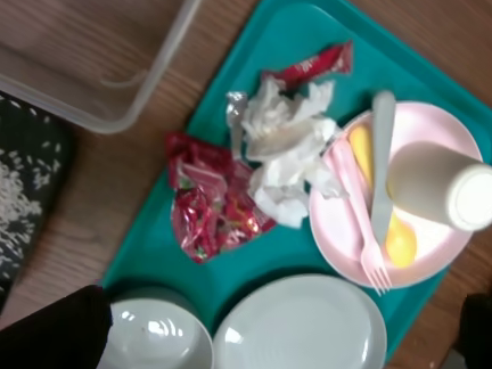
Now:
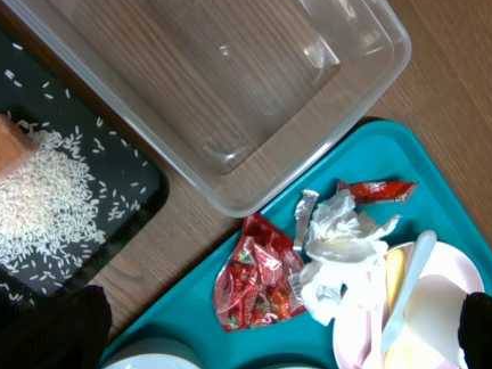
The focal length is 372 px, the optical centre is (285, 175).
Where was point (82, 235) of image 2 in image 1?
[18, 211]
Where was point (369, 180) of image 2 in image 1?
[301, 59]
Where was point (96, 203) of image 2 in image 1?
[16, 175]
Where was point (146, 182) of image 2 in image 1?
[57, 138]
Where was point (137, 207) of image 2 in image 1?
[59, 167]
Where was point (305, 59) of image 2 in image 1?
out of view
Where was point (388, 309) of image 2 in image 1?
[370, 192]
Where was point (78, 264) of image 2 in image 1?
[26, 241]
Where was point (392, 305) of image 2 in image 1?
[372, 187]
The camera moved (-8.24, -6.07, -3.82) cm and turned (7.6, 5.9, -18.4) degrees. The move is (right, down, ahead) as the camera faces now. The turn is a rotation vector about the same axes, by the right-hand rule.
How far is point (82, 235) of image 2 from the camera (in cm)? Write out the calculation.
Match in image 1: (18, 211)
Lens distortion: small
With the camera's turn undone = (18, 211) rotated by (-7.6, -5.9, 18.4) degrees = (-52, 164)
Parallax in x = -52 - 82 = -134 px
Pixels from centre = -52 - 285 = -337 px
Depth = (focal length * move right - pixels from centre * move ahead) / parallax = (372 * (-8.24) - (-337) * (-3.82)) / (-134) = (-3065.28 - 1287.34) / (-134) = -4352.62 / (-134) = 32.5 cm
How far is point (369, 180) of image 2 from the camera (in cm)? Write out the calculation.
Match in image 1: (301, 59)
Lens distortion: small
With the camera's turn undone = (301, 59) rotated by (-7.6, -5.9, 18.4) degrees = (290, 115)
Parallax in x = 290 - 369 = -79 px
Pixels from centre = 290 - 285 = 5 px
Depth = (focal length * move right - pixels from centre * move ahead) / parallax = (372 * (-8.24) - 5 * (-3.82)) / (-79) = (-3065.28 - (-19.1)) / (-79) = -3046.18 / (-79) = 38.6 cm
